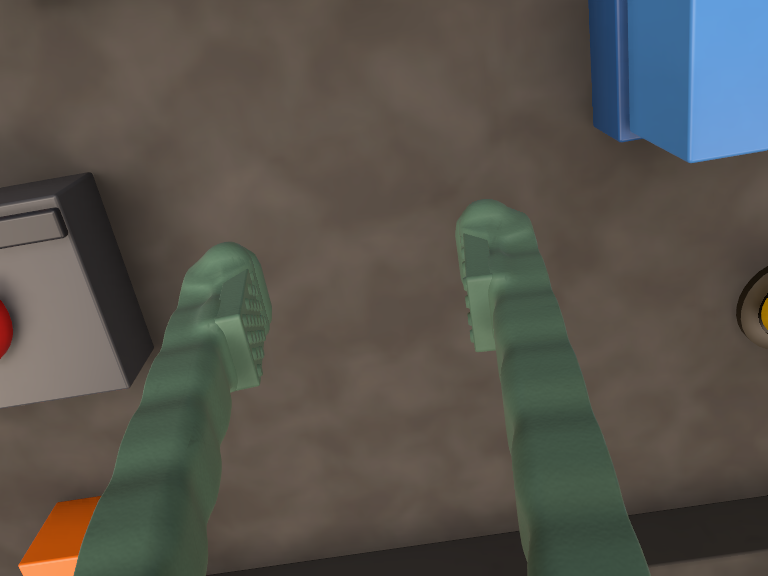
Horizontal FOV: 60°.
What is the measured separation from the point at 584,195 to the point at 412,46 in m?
0.14

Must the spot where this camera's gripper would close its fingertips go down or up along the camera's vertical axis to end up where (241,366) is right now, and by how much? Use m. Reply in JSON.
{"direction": "down", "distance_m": 0.022}

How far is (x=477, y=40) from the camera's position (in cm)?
36.2

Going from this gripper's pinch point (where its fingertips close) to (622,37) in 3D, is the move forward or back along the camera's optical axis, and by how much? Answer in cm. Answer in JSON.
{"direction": "forward", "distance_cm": 14.7}

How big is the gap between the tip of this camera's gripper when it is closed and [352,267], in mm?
242

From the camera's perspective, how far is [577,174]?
0.39 meters

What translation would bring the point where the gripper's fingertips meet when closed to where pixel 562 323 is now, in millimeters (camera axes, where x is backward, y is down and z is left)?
(58, 11, -37)

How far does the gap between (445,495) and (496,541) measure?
54 mm

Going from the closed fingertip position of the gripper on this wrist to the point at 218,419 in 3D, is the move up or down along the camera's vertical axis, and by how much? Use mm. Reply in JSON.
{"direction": "down", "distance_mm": 29}

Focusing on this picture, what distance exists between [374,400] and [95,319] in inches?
7.33

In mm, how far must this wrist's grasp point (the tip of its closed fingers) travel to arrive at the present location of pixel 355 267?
242

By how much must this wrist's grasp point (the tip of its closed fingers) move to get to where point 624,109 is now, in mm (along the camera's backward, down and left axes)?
(-161, -85, -127)

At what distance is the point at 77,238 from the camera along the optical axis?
1.171 feet

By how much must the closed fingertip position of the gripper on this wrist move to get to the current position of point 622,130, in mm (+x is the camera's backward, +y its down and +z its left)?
(-165, -75, -128)

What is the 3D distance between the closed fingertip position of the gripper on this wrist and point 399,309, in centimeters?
25.6

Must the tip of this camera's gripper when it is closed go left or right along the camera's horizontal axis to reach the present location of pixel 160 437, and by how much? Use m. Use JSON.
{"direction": "left", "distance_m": 0.029}

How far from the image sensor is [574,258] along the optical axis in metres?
0.42

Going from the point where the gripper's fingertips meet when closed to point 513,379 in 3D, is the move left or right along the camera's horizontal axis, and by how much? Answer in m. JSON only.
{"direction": "right", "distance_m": 0.026}

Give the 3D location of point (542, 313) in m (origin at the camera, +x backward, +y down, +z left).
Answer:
(-0.119, 0.005, -0.028)

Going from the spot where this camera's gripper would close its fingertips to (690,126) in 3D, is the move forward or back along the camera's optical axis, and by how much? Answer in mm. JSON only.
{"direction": "forward", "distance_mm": 96}
